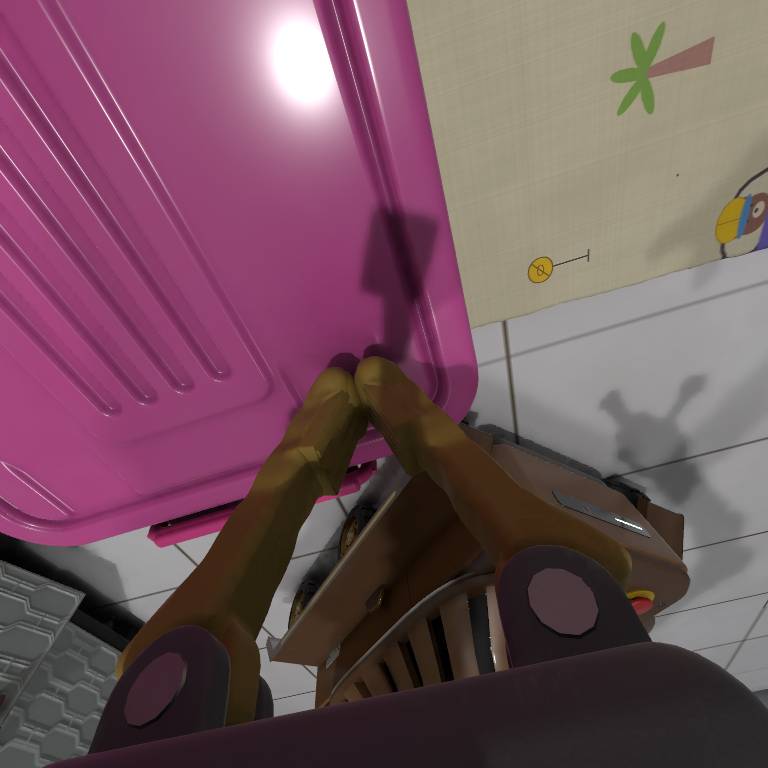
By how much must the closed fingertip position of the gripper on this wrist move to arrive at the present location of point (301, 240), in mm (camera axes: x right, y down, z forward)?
(-21, -55, -12)

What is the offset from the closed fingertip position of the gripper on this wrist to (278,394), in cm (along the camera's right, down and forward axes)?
(-4.0, 0.2, 2.1)

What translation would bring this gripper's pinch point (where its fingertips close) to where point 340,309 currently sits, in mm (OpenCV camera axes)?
(-9, -33, 3)

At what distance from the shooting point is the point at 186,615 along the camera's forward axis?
65 millimetres

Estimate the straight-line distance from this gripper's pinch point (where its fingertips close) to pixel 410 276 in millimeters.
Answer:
50

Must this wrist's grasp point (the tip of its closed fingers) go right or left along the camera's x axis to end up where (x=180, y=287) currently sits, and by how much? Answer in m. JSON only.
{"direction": "left", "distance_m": 0.067}

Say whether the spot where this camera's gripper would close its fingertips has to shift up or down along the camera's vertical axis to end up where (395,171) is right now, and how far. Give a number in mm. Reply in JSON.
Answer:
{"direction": "up", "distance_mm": 74}

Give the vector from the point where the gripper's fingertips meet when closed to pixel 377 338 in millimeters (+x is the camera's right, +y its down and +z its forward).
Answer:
(6, -22, 11)

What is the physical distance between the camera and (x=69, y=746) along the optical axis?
1.708ft

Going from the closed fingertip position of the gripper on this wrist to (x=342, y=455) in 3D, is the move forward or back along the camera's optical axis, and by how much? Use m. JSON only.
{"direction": "back", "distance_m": 0.024}

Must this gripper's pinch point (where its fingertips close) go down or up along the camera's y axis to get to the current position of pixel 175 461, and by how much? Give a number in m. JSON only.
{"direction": "down", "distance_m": 0.036}

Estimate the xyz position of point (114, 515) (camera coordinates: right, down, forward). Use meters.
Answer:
(-0.148, 0.072, 0.187)

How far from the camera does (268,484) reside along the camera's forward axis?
9.1 centimetres

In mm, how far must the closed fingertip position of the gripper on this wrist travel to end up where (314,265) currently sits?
51

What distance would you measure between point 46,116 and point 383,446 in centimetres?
16.8

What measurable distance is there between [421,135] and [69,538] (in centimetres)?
26.6

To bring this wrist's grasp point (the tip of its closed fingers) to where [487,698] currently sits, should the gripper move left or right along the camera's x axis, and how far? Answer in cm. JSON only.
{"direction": "right", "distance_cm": 2.0}

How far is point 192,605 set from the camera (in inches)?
2.62

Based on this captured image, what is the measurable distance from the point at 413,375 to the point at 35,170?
14.8cm

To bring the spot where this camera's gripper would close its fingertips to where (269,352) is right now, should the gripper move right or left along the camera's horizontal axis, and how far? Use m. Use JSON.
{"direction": "left", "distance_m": 0.040}
